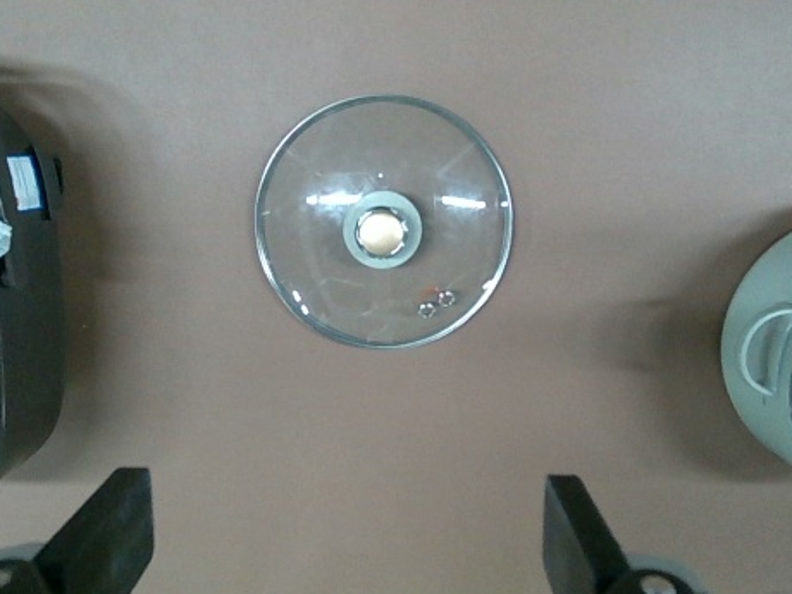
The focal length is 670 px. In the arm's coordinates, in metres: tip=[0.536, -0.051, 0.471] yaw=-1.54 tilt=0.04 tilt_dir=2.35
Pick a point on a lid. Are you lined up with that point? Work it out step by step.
Lid: pixel (383, 204)
Spot straight below the gripper: (396, 267)
Gap right in the picture ≈ -0.010 m
Gap up in the picture ≈ 0.059 m
Picture right, in the arm's axes = (cos(yaw), sin(yaw)) = (cos(-1.54), sin(-1.54)) = (0.031, -1.000)
Picture up, in the arm's axes = (-sin(yaw), cos(yaw)) = (1.000, 0.031)
Move = gap right × picture right + gap up × picture up = -0.010 × (0.031, -1.000) + 0.059 × (1.000, 0.031) = (0.059, 0.012) m
Target = tip + move = (0.536, -0.051) + (0.059, 0.012) = (0.595, -0.039) m
Distance to move = √(0.059² + 0.012²) = 0.060 m
Lined up (within 0.02 m)? 0.060 ≥ 0.02, so no
